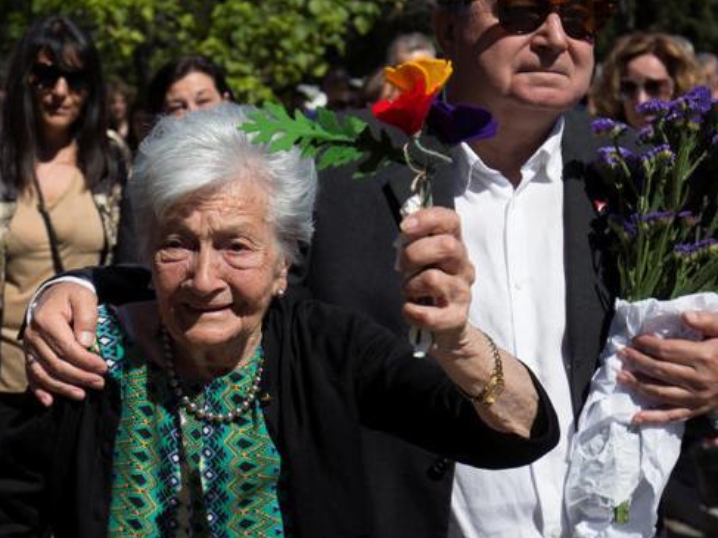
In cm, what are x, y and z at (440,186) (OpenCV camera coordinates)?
(17, -17, 267)

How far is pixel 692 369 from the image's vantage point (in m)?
2.41

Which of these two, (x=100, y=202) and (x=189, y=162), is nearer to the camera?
(x=189, y=162)

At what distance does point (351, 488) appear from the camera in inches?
93.8

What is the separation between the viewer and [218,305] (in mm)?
2388

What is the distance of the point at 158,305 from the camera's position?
2.53 meters

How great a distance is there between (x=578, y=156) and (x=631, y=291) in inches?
14.4

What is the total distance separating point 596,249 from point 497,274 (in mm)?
224

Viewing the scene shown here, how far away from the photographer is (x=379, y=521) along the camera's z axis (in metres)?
2.43

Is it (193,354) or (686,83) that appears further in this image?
(686,83)

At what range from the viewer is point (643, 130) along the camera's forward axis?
266cm

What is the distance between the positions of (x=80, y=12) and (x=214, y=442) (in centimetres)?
981

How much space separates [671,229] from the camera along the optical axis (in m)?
2.52

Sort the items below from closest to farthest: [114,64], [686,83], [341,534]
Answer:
[341,534]
[686,83]
[114,64]

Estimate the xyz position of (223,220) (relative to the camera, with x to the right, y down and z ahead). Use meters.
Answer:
(-0.26, -0.09, 2.43)

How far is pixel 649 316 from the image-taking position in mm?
2461

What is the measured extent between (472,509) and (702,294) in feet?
2.00

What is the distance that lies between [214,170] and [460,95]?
625mm

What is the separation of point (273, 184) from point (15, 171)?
199 centimetres

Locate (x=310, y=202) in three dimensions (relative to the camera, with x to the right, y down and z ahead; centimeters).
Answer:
(-10, -13, 258)

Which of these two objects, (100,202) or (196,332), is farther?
(100,202)

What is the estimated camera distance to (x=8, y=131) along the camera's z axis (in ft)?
14.1

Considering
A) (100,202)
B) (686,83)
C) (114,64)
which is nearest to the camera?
(100,202)
